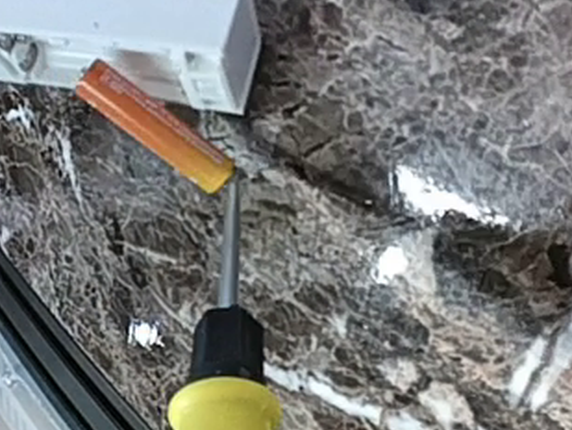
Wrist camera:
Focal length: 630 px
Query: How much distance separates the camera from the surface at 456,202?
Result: Close to 12.7 cm.
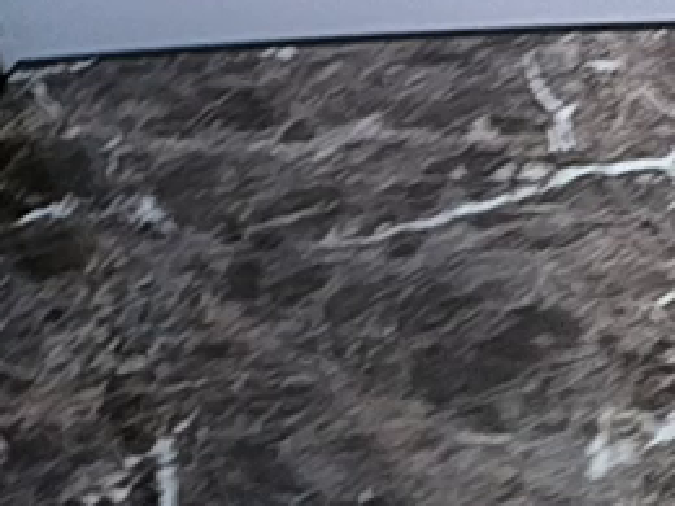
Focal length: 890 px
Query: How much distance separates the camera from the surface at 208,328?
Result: Close to 34.4 cm.
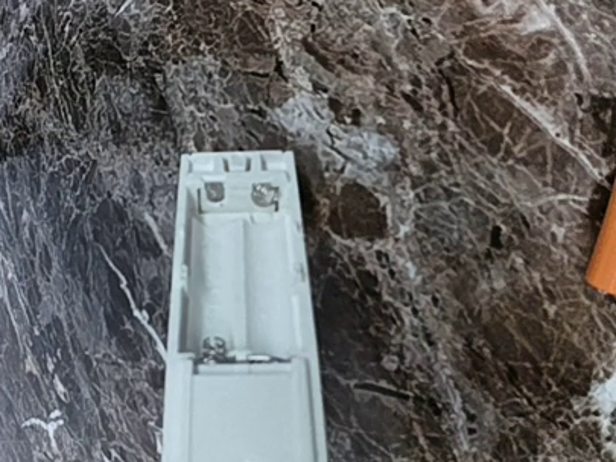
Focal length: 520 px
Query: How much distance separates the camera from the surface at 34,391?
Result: Close to 26.9 cm.
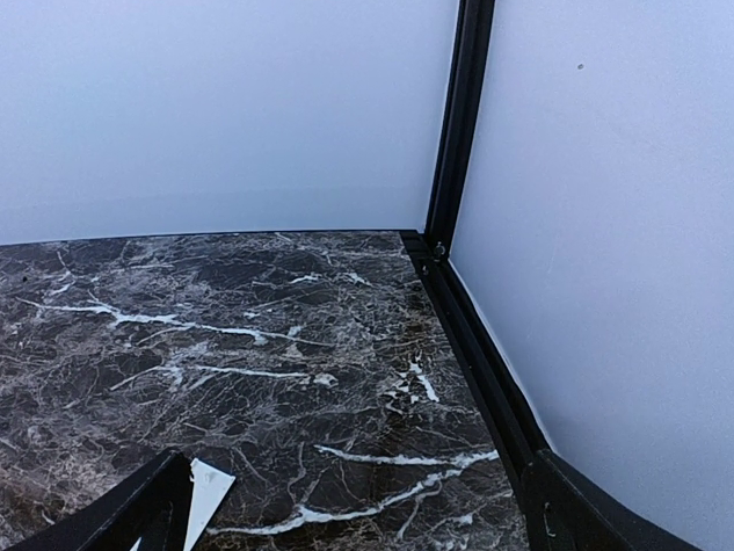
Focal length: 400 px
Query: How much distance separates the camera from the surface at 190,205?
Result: Close to 44.1 cm.
